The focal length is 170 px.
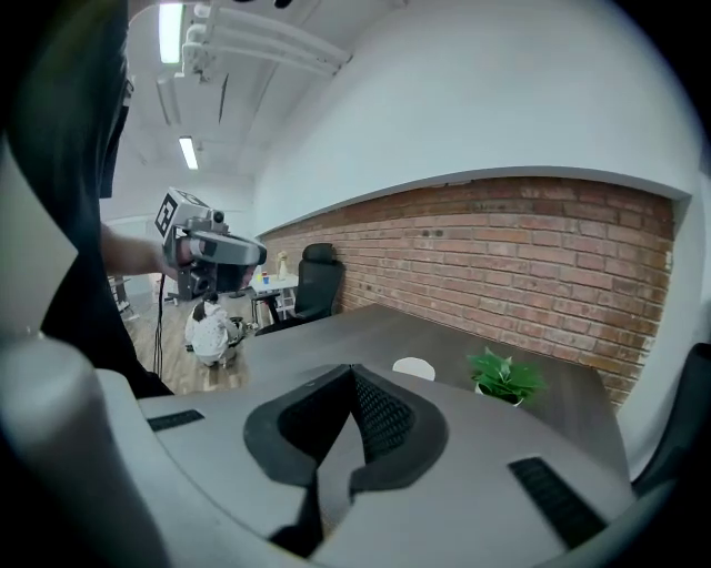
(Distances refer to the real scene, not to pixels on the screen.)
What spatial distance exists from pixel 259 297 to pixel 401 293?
1080mm

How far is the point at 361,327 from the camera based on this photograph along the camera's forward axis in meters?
0.758

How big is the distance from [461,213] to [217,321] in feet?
6.242

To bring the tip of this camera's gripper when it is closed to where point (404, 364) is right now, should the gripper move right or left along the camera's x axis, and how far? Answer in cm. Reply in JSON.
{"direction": "right", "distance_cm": 12.8}

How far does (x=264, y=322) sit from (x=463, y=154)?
267.5cm

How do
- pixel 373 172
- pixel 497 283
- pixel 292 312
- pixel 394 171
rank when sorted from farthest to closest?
1. pixel 292 312
2. pixel 373 172
3. pixel 394 171
4. pixel 497 283

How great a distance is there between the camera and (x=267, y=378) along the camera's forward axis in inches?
16.06

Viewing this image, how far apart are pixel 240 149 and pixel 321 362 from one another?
151.25 inches

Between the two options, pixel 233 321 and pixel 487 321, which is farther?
pixel 233 321

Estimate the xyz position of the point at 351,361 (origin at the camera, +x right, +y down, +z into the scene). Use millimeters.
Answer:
(-17, 254, 524)

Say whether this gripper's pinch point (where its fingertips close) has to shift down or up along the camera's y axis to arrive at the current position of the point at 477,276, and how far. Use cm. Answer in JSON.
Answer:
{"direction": "up", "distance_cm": 8.3}

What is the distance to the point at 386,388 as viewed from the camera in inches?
3.02

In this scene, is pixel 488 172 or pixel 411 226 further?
pixel 411 226

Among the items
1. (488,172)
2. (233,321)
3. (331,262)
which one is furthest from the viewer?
(233,321)

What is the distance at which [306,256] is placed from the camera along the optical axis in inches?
56.43

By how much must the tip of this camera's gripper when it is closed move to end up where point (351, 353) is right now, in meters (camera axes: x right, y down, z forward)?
(-0.011, 0.193, 0.462)

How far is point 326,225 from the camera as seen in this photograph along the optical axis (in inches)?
55.54

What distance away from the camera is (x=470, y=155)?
1.488 feet

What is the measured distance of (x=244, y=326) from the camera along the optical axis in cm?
201.0

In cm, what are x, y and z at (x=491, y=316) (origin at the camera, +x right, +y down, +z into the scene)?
(56.8, 13.9, 59.4)

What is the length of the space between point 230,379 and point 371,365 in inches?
60.12

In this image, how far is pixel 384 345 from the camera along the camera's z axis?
61.1 centimetres

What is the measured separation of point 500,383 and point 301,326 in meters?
0.751

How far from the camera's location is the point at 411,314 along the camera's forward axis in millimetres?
891

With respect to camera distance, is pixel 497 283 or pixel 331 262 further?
pixel 331 262

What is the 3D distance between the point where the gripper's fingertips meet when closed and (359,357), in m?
0.481

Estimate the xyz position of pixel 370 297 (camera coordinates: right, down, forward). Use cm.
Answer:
(9.2, 9.5, 112.3)
